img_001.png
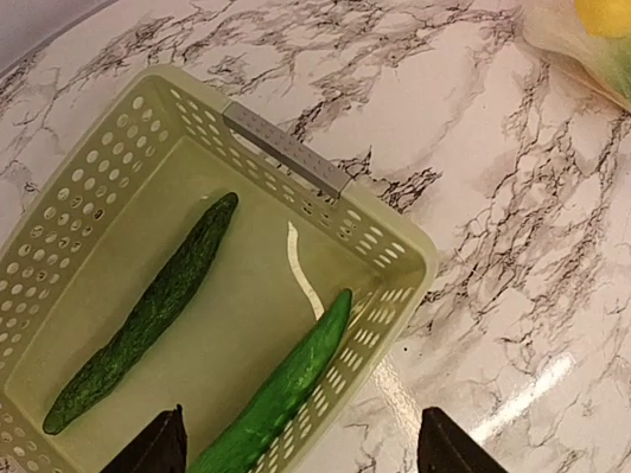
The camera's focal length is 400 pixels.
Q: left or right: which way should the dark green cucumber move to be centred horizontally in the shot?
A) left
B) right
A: B)
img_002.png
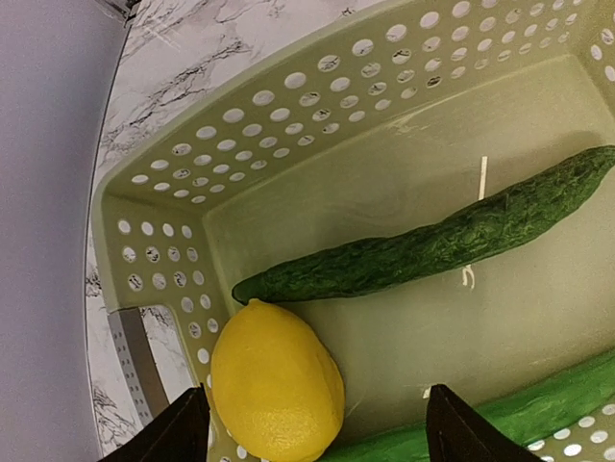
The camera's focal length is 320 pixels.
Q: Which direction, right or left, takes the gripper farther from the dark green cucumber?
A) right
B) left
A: B)
